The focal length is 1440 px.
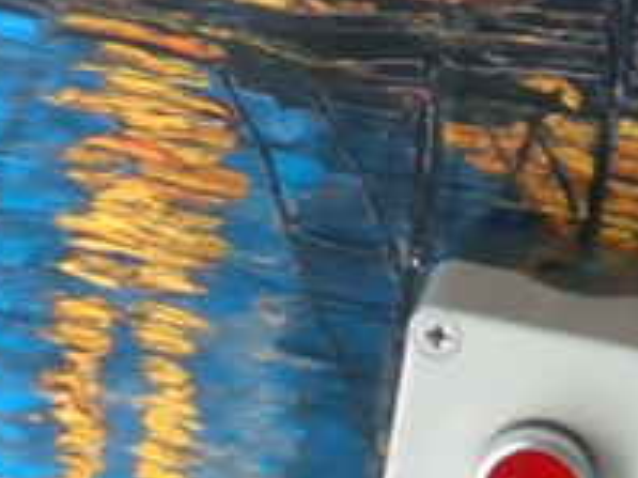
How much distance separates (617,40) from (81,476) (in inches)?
8.76

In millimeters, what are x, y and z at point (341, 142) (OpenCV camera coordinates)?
(7, -29, 429)

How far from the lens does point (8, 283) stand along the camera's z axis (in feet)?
1.532

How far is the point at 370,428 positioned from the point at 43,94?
14.3 cm

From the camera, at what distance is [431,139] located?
1.386 ft

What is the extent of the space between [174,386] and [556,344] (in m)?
0.158

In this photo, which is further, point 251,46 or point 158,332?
point 158,332

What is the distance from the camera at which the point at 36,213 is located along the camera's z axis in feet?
1.502

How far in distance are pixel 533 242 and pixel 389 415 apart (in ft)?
0.254

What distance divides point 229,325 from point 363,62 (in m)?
0.095

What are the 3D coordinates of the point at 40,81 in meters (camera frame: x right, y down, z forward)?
(-0.084, -0.048, 0.445)

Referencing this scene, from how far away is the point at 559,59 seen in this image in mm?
407

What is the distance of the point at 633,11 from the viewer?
15.69 inches

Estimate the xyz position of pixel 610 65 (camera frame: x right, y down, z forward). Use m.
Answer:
(0.083, -0.049, 0.404)

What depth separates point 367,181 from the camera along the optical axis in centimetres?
43.0

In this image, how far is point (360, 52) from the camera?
0.419 meters

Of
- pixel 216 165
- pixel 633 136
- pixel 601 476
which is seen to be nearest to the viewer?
pixel 601 476

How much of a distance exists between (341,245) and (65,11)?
0.108 meters

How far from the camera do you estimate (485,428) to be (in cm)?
35.6

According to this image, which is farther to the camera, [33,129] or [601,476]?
[33,129]

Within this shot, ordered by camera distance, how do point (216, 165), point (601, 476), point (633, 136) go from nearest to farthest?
point (601, 476), point (633, 136), point (216, 165)

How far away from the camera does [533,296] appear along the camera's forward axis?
36.7cm

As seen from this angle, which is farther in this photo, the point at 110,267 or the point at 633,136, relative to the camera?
the point at 110,267
